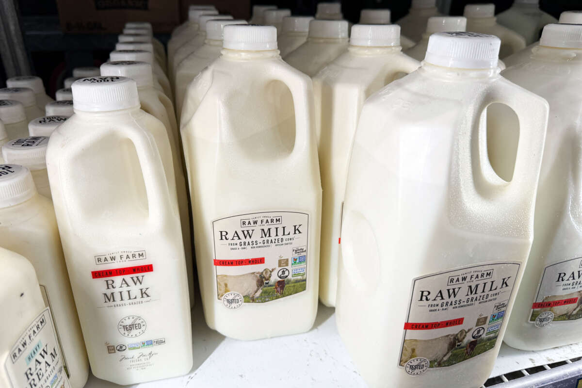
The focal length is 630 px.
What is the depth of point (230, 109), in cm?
40.1
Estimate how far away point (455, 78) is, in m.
0.357
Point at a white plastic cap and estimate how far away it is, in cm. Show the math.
Position in the image: (463, 50)
Opposite edges: (427, 49), (498, 51)
Size in the image = √((498 - 427)² + (51 - 49)²) = 71 px
Actual size ≈ 4.0 cm
Distance from the camera = focal length × actual size / size in the image = 630 × 4.0 / 71 = 35.5 cm
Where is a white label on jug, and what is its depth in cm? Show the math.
Position in the image: (456, 315)
Opposite edges: (399, 366), (514, 262)
Size in the image = √((514 - 399)² + (366 - 262)²) = 155 px
Actual size ≈ 9.7 cm
Distance from the camera = focal length × actual size / size in the image = 630 × 9.7 / 155 = 39.4 cm
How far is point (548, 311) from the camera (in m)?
0.441
